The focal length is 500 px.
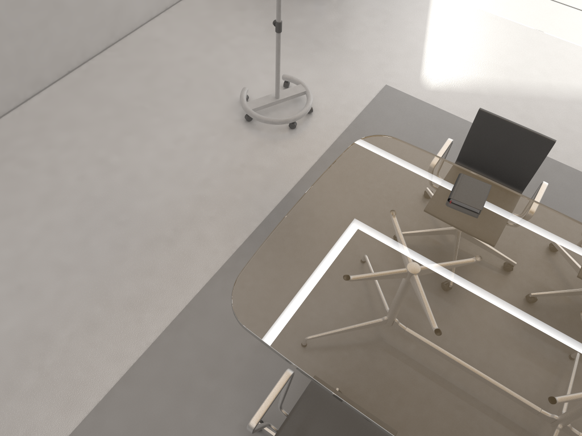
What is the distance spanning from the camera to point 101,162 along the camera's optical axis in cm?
346

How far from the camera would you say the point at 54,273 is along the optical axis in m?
2.94

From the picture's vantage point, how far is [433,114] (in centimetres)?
385

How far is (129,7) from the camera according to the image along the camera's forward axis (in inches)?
165

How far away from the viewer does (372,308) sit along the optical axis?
2.08 metres

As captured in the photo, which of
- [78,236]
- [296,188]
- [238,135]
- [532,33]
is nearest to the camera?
[78,236]

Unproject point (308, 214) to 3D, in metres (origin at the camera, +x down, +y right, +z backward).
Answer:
(-0.02, 0.08, -2.36)

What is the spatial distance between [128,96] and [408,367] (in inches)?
117

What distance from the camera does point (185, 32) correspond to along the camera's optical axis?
436 cm

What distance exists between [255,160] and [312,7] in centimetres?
198

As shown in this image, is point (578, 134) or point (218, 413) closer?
point (218, 413)

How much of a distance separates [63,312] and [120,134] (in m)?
1.39

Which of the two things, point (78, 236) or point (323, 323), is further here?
point (78, 236)

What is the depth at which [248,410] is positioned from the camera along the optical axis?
2.52 meters

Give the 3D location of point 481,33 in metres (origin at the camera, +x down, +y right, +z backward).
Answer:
(-1.65, 1.70, -4.51)

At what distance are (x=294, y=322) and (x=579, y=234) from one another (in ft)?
4.61

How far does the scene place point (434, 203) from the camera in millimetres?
2423

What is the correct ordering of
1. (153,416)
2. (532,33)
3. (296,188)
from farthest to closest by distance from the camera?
(532,33), (296,188), (153,416)

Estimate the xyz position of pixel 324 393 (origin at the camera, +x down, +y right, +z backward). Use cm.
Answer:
(75, 15, -217)

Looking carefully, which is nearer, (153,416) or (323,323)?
(323,323)

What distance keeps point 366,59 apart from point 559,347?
2918mm

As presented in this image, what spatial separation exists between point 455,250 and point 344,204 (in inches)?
21.5

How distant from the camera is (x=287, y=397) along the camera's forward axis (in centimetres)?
257
